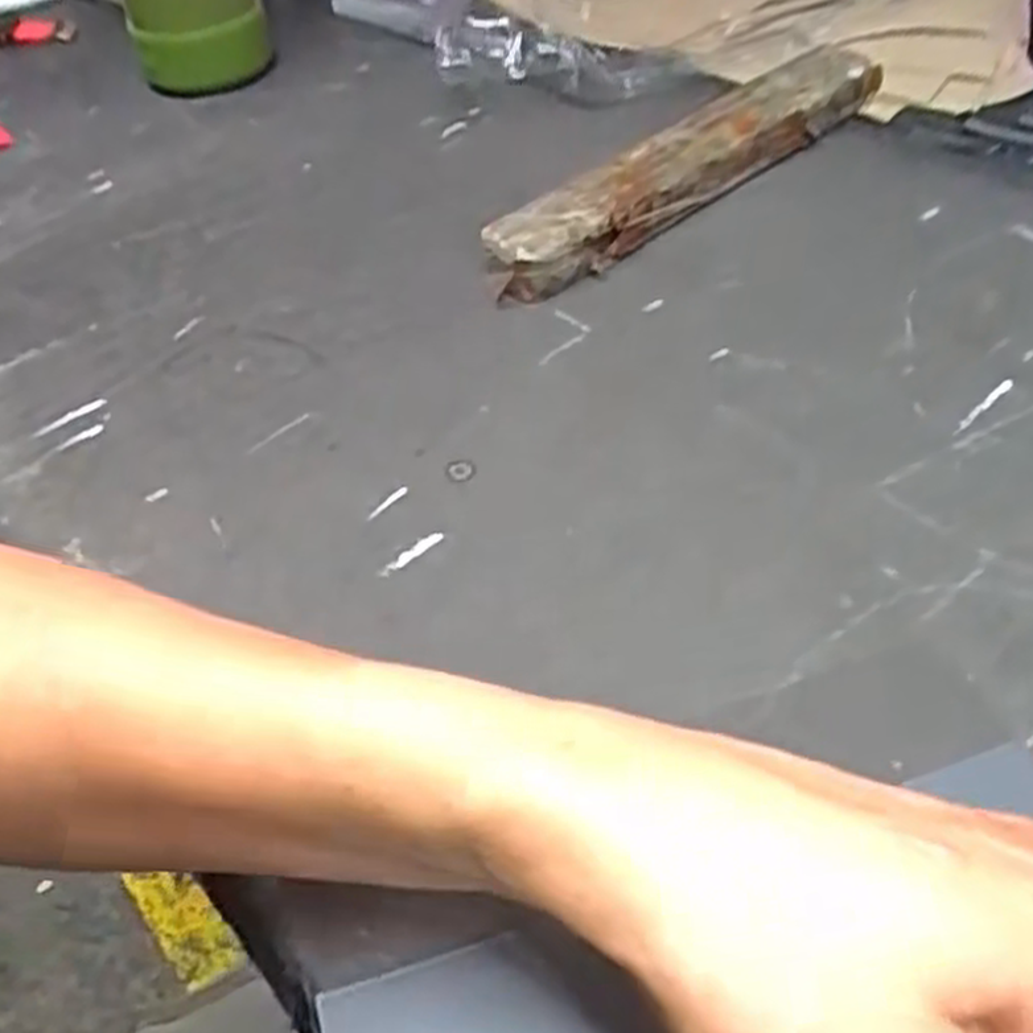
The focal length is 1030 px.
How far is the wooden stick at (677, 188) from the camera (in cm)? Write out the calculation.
Edges: (500, 271), (878, 65)
Actual size ≈ 22.9 cm
Size in the image = sqrt((878 - 500)^2 + (271 - 65)^2) = 430 px
Distance from the camera = focal length * actual size / size in the image = 1030 * 22.9 / 430 = 54.9 cm
